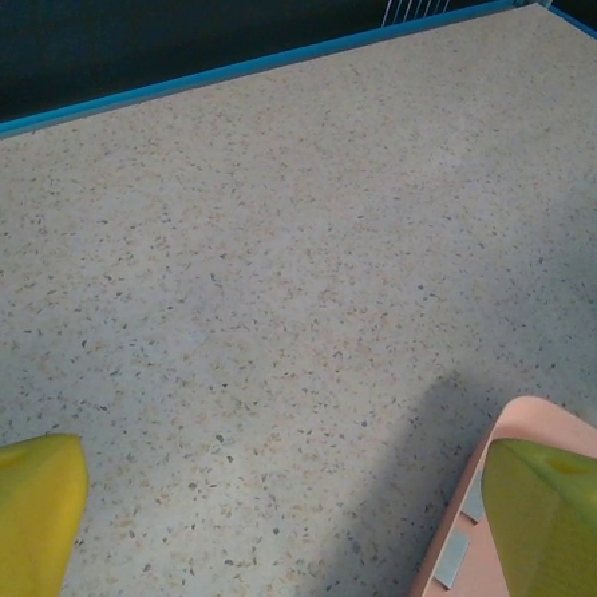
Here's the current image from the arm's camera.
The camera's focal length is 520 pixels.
Check: the pink tray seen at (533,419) lies to the left of the end effector? Reply YES or NO.

NO

What forward distance along the tool axis separates the fingertips from the pink tray?

0.141 m

